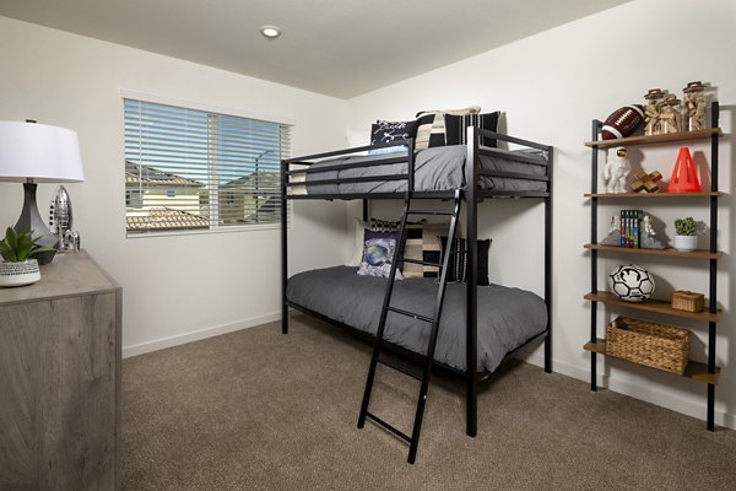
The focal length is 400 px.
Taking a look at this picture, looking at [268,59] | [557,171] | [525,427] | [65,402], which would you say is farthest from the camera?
[268,59]

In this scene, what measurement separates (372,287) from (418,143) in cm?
111

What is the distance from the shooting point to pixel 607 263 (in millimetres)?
2498

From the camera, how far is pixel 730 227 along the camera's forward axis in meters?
2.04

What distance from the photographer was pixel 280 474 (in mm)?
1733

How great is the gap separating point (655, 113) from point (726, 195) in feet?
1.79

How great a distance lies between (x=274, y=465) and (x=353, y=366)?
1.12m

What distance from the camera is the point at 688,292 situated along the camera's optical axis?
6.91ft

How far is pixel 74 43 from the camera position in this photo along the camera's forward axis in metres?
2.73

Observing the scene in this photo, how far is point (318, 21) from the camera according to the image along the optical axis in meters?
2.54

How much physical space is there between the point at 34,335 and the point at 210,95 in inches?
106

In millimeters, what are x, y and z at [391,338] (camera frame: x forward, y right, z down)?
(2443, 146, 566)

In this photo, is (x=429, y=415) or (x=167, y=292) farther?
(x=167, y=292)

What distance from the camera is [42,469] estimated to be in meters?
1.23

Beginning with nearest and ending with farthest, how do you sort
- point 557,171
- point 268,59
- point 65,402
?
point 65,402, point 557,171, point 268,59

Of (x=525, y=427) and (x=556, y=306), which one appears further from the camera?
(x=556, y=306)

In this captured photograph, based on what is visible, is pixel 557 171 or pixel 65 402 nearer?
pixel 65 402

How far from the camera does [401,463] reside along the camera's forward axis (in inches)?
71.3

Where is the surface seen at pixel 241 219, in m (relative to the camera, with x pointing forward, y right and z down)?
(3.68, -1.17, -0.24)

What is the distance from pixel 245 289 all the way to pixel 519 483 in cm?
277

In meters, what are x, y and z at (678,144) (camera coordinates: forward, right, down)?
(2.18, 1.69, -0.55)

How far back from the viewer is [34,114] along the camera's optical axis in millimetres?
2611

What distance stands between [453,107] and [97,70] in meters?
2.65
